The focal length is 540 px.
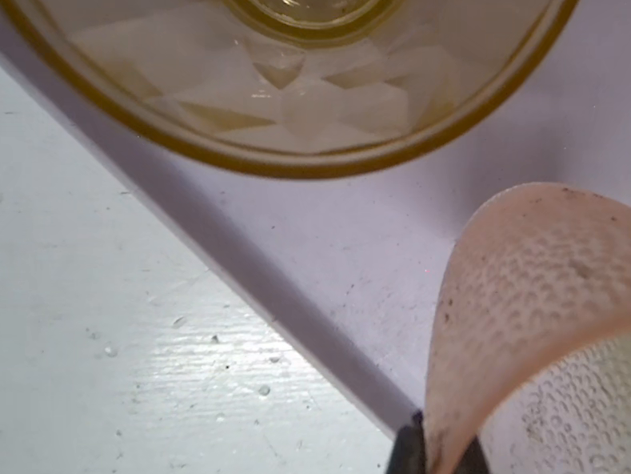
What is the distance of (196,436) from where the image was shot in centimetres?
20.7

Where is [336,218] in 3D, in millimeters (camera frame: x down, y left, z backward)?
(-6, -8, -176)

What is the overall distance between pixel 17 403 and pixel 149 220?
0.069 m

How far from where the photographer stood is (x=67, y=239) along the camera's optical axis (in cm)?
18.0

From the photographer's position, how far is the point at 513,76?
0.073 metres

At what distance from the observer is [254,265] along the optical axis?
0.593 feet

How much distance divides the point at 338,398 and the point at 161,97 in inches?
5.73

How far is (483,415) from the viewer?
0.079 m

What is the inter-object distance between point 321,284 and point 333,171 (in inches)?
4.27

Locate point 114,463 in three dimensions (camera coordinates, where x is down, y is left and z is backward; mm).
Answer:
(67, 62, -209)

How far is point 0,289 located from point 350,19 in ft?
0.414

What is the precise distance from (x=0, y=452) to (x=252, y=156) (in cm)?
17.0

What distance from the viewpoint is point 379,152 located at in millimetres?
78

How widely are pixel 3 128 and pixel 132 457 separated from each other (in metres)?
0.107

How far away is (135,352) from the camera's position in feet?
0.638

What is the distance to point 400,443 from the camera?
9.4cm

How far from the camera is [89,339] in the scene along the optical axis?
0.630 ft

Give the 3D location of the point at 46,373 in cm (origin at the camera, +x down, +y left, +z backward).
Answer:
(3.6, 7.9, -19.6)
